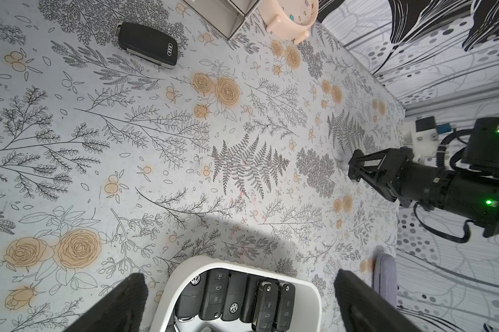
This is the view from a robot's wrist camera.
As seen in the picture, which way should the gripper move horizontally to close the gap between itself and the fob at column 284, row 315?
Right
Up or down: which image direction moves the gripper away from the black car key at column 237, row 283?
Up
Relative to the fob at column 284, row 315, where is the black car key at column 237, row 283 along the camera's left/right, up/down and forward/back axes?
Left: 7.2 cm / up: 5.7 cm / back: 1.9 cm
